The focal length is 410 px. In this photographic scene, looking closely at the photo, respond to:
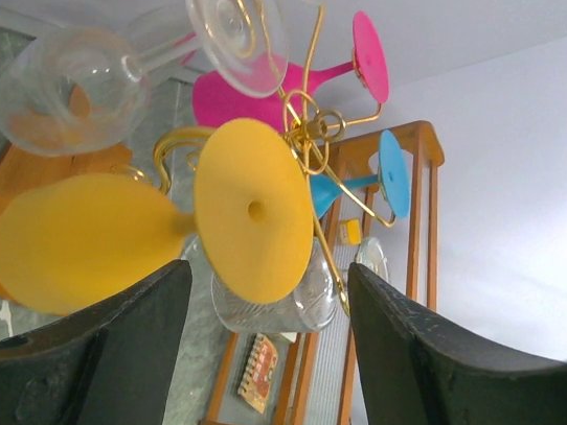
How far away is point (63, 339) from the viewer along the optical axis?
0.08 meters

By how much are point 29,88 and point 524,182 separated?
0.75 meters

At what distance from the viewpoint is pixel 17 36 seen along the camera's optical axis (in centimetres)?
43.7

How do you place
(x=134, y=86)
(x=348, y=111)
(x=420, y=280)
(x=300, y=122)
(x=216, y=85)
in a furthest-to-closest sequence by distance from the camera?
(x=348, y=111)
(x=420, y=280)
(x=216, y=85)
(x=300, y=122)
(x=134, y=86)

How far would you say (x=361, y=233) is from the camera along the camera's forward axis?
746 mm

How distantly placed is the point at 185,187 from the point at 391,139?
1.159 ft

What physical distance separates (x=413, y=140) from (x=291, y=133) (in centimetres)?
45.5

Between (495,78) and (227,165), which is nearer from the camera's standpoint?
(227,165)

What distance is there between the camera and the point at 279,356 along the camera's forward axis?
71.9 cm

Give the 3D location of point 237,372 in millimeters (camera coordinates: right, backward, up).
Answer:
(-71, -633, -249)

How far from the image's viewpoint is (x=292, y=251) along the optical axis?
0.590 ft

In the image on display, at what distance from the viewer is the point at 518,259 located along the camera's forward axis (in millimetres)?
722

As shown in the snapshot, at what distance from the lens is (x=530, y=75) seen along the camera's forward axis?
71.0 cm

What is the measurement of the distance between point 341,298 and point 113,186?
145 millimetres

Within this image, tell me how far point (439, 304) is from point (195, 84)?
0.64 meters

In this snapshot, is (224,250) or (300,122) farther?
(300,122)

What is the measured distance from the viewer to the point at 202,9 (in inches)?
6.45

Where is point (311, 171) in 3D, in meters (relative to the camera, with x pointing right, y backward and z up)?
(0.018, -0.262, 0.026)

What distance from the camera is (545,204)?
27.54 inches

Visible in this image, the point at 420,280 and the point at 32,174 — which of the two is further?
the point at 420,280

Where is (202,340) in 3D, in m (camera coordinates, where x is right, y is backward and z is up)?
(-0.118, -0.593, -0.188)

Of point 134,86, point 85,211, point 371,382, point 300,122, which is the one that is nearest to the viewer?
point 371,382

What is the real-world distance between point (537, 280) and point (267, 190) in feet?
2.33
